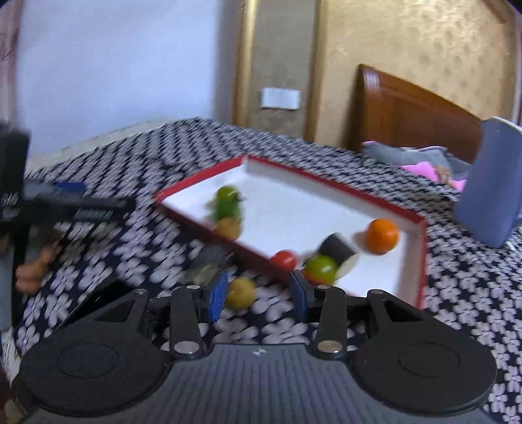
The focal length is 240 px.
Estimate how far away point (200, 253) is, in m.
0.220
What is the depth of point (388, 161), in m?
1.019
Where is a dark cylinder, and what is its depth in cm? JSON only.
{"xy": [339, 253], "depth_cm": 22.2}
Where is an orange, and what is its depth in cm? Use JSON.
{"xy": [382, 236], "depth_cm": 25.7}
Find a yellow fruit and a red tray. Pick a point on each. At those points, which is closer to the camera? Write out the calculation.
Yellow fruit: at (240, 293), depth ~ 19.6 cm
Red tray: at (310, 198), depth ~ 36.5 cm
Compare the depths: 19.6 < 36.5
Closer: yellow fruit
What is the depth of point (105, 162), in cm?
46.7
